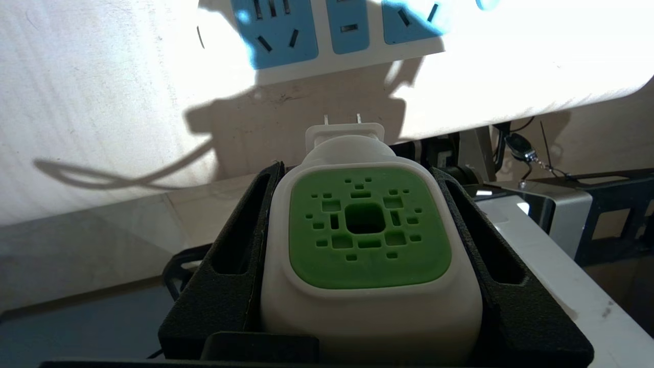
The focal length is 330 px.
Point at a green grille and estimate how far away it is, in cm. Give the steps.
Position in the image: (369, 242)
Edges: (289, 231), (442, 224)
Span in pixels = √((442 − 289)² + (231 − 224)²) = 153 px
True span ≈ 3.6 cm
Depth = focal length × true span / span in pixels = 330 × 3.6 / 153 = 7.8 cm
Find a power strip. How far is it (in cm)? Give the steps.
Position in the image: (273, 40)
Edges: (202, 42), (443, 42)
Span in pixels = 443 − 202 = 241 px
True span ≈ 12.5 cm
Depth = focal length × true span / span in pixels = 330 × 12.5 / 241 = 17.1 cm
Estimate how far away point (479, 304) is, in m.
0.070
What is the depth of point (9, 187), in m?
0.207
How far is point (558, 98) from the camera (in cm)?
22.0
